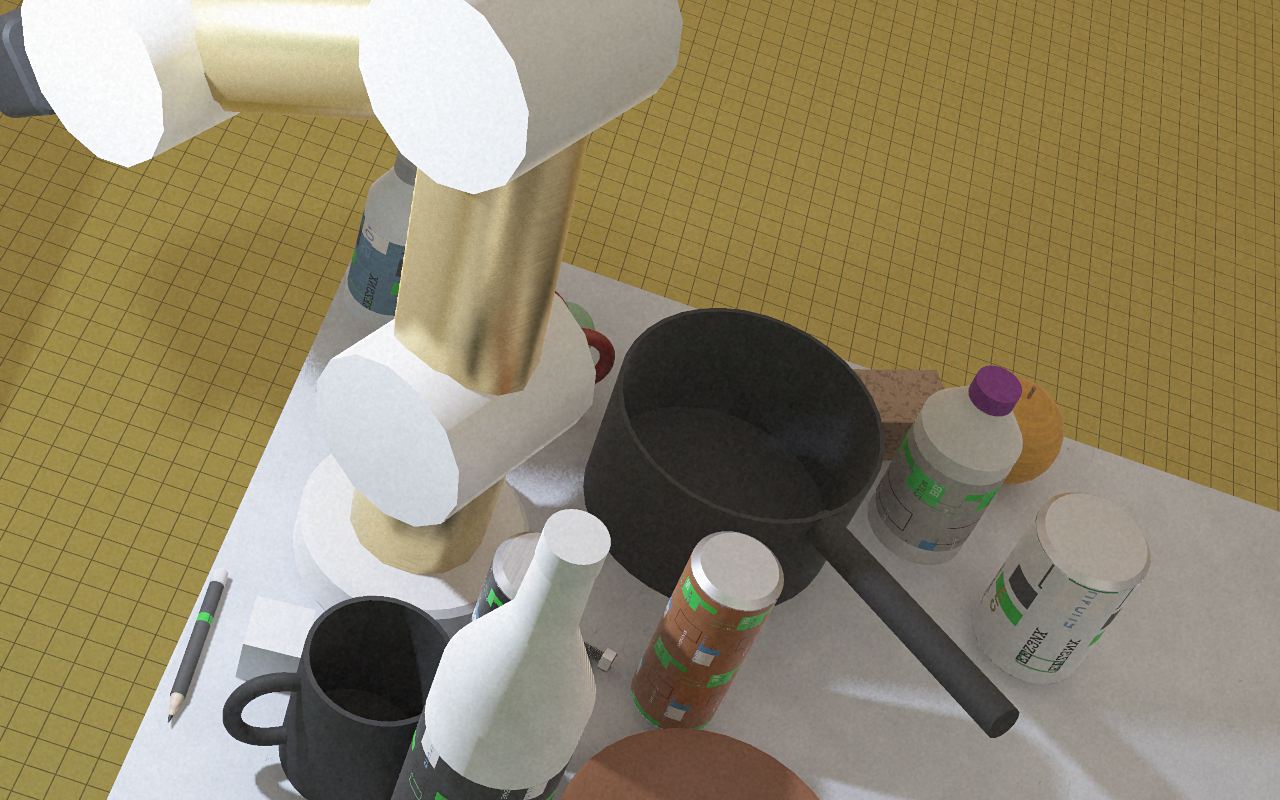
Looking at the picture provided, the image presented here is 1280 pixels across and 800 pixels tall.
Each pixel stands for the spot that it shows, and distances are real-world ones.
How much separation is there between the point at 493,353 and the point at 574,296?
36.4 centimetres

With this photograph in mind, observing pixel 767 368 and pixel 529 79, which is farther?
pixel 767 368

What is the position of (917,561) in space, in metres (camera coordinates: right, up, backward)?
(0.180, -0.105, -1.370)

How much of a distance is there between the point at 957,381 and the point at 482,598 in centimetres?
133.6

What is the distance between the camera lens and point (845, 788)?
1242 mm

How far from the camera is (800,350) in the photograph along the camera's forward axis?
1352 millimetres

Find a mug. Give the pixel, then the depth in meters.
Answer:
(362, 677), 1.183 meters

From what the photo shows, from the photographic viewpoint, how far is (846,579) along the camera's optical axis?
1.230 m

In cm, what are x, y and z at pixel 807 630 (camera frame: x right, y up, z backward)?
(10.4, -14.3, -131.2)

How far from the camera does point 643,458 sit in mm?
1243

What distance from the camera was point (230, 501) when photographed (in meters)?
2.008

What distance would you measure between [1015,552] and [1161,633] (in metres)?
0.156

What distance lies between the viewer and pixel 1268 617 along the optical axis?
142.6 centimetres

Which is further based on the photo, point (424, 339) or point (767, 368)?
point (767, 368)

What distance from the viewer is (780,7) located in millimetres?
2757

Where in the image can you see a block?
(274, 638)

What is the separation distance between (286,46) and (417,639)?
33.1 centimetres

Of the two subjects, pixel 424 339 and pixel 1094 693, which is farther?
pixel 1094 693

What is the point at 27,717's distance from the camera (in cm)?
180.5
